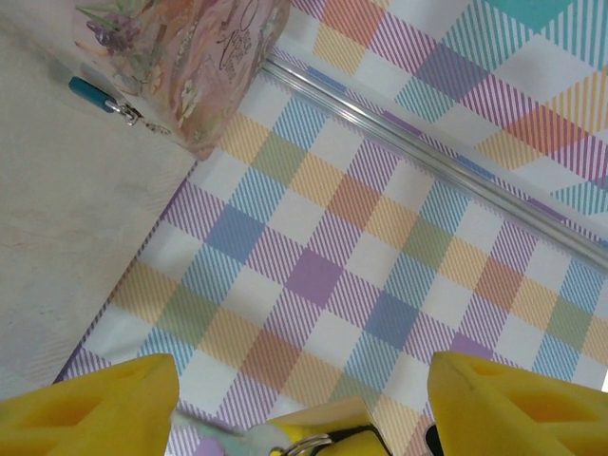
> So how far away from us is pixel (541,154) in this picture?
64.0 centimeters
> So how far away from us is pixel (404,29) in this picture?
54.2 centimeters
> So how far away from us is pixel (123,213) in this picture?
48.1 centimeters
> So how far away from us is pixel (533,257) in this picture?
80.4 centimeters
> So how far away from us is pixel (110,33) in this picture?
14.8 centimeters
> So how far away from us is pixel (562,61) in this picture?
46.7 centimeters
